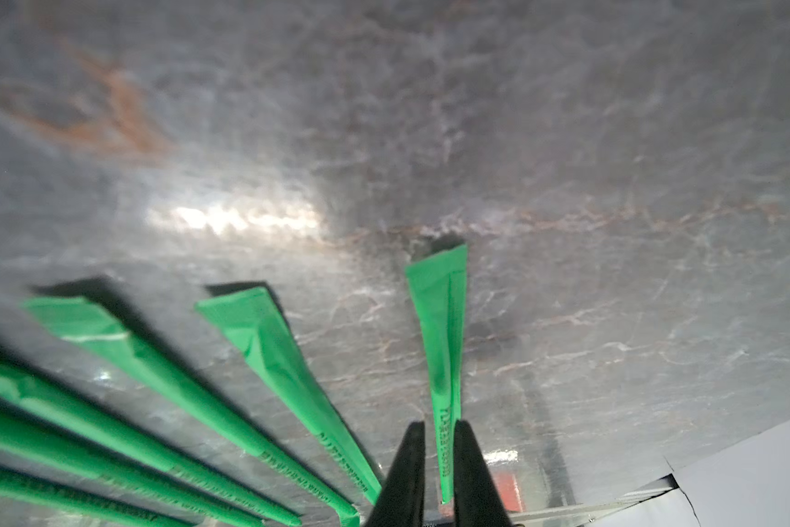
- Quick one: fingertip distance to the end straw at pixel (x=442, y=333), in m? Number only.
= 0.04
